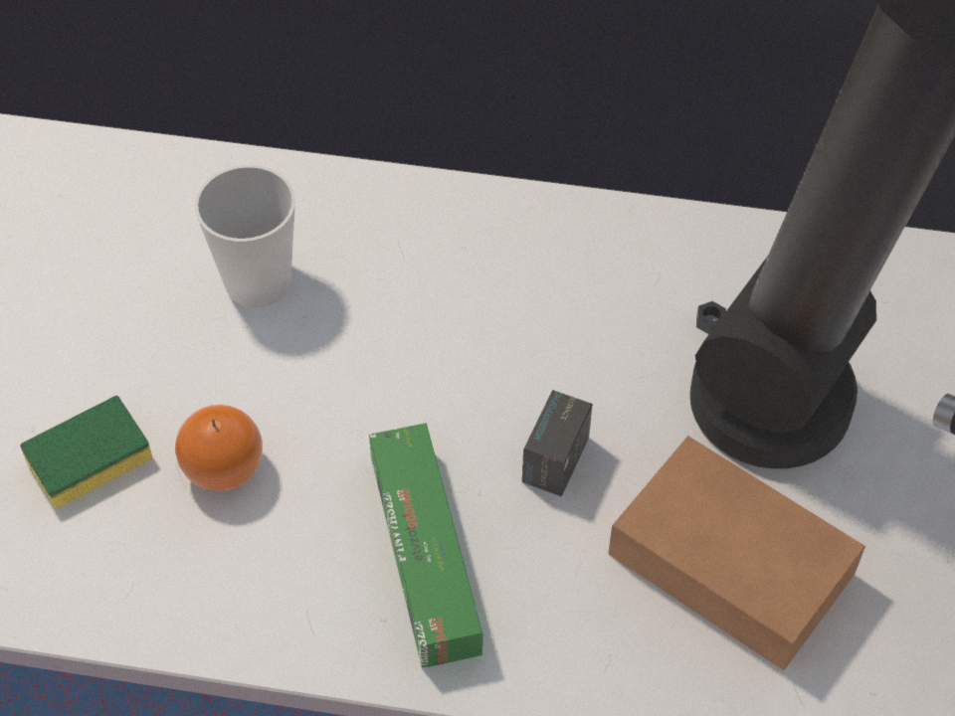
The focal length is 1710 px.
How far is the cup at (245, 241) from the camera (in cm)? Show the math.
True size ≈ 13.0 cm
Opposite edges: (245, 165), (245, 305)
Apparent size = 305 - 165 = 140 px
Distance = focal length · true size / apparent size = 1710 · 13.0 / 140 = 158.8 cm
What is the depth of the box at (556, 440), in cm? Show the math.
True size ≈ 8.2 cm
Opposite edges: (536, 486), (576, 398)
Apparent size = √((576 - 536)² + (486 - 398)²) = 97 px
Distance = focal length · true size / apparent size = 1710 · 8.2 / 97 = 144.6 cm
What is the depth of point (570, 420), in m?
1.451
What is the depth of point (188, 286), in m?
1.601
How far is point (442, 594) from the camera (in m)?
1.371
